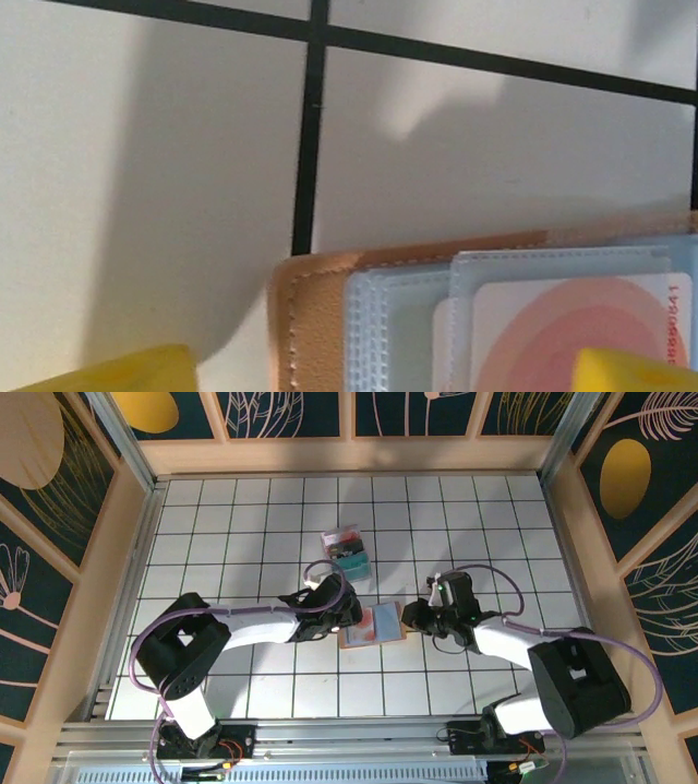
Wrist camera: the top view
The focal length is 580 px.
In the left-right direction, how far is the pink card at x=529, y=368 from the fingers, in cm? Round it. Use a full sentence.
The left/right gap between the gripper fingers and the pink card at x=529, y=368 measures 3 centimeters right.
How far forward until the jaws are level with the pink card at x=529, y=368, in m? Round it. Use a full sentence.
The pink card at x=529, y=368 lies ahead of the gripper tips, along the gripper axis, by 0.01 meters.
